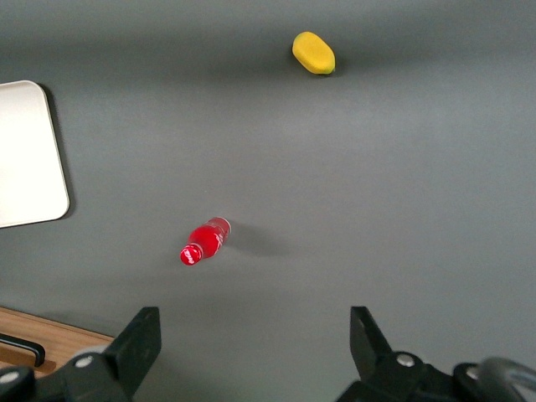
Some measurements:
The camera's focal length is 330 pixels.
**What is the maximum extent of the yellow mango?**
79mm

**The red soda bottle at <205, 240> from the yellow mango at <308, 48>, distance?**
343mm

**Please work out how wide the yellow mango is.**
49mm

